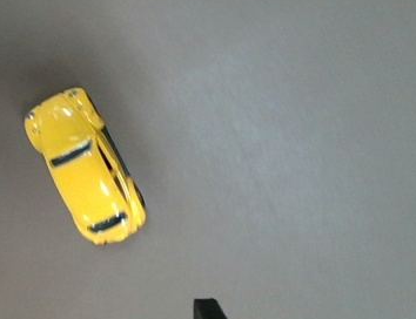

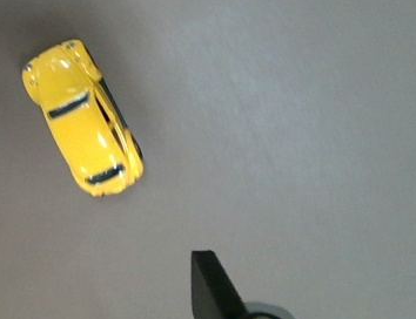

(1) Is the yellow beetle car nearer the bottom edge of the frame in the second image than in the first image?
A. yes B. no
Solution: B.
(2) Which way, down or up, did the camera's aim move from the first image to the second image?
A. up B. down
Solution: B.
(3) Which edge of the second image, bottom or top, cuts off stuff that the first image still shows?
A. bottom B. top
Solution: B.
